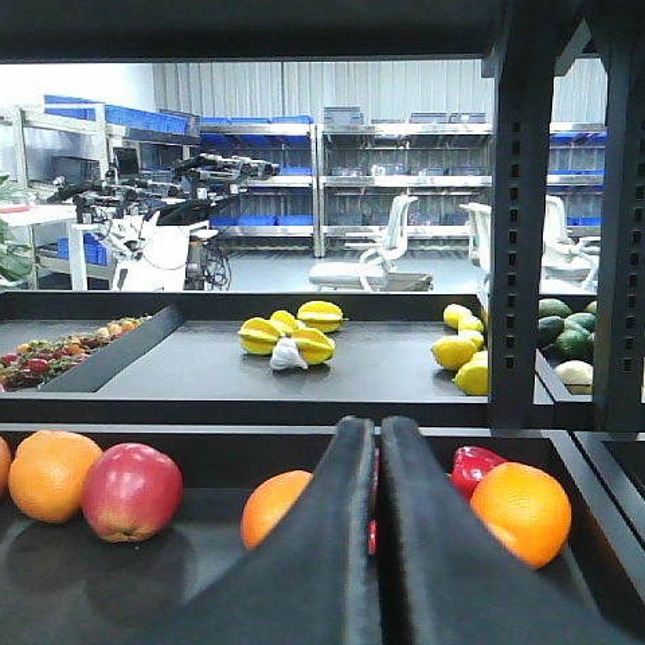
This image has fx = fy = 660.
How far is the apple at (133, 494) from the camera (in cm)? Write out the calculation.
Real size ≈ 9.3 cm
Endpoints: (133, 442), (133, 540)
Apparent size = 540 − 442 = 98 px
Distance from the camera = focal length × real size ÷ apparent size = 660 × 9.3 ÷ 98 = 62.6 cm
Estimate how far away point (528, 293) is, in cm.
75.6
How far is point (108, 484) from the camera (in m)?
0.640
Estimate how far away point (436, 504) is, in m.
0.086
